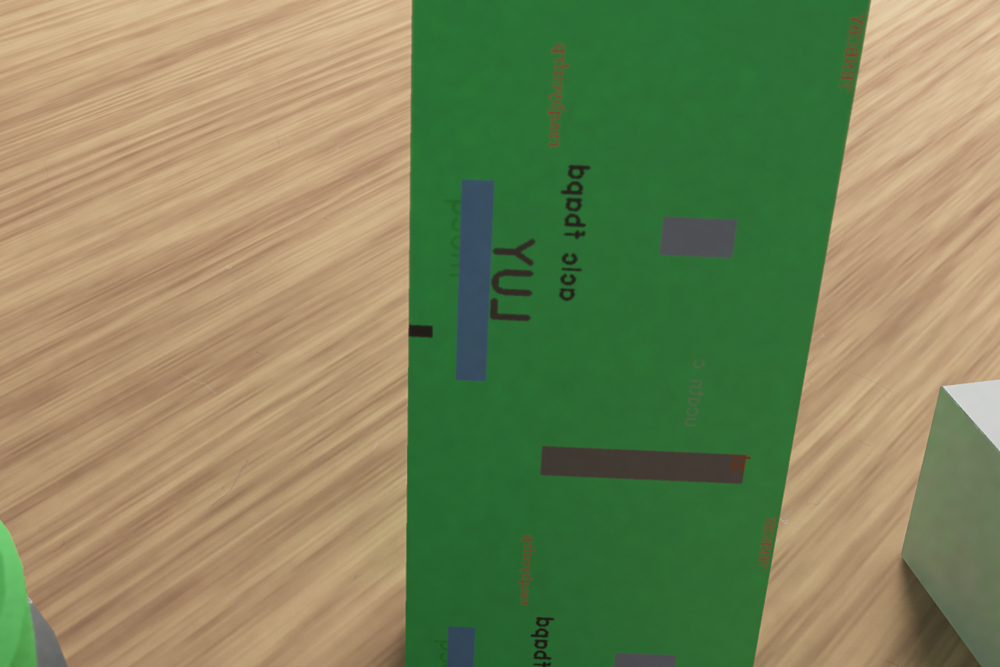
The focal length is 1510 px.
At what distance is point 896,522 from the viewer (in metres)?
0.419

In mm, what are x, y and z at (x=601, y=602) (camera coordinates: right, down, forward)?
(19, 51, 286)

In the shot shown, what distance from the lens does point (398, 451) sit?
17.20 inches

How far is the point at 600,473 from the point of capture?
0.270 metres

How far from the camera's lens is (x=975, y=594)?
14.59 inches

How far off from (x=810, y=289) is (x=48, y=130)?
439 millimetres

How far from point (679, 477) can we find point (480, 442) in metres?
0.036

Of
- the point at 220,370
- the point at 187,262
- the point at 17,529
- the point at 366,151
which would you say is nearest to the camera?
the point at 17,529

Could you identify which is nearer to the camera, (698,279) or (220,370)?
(698,279)

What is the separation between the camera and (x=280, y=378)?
46.7cm

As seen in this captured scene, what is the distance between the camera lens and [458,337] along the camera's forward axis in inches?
10.04

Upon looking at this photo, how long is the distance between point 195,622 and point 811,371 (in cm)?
21.4

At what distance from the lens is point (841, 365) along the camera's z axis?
1.595 feet

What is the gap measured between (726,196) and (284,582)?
0.193 m

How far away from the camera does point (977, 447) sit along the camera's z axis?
0.363 meters

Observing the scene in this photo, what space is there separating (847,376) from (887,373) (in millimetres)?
14

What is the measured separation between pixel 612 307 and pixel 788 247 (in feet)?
0.099

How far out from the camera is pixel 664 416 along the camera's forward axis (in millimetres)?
263

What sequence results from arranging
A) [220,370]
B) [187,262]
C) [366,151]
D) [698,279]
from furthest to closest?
[366,151]
[187,262]
[220,370]
[698,279]

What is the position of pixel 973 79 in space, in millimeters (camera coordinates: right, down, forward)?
(219, -118, 699)

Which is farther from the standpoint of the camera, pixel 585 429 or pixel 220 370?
pixel 220 370

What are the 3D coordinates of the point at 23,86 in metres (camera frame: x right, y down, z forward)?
(-0.205, -0.106, 0.648)
